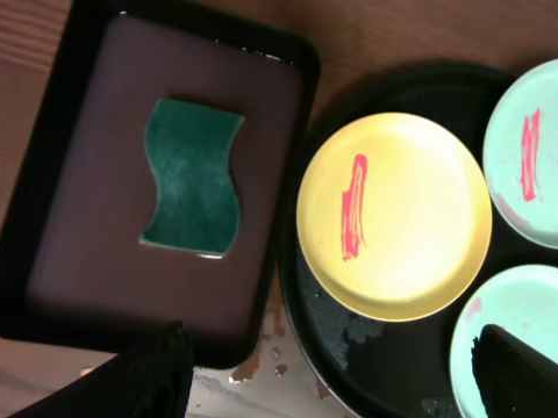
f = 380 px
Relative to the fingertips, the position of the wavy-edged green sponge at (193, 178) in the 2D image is higher.
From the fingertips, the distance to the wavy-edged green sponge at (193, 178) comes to 23cm.
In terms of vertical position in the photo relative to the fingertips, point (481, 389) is further down.
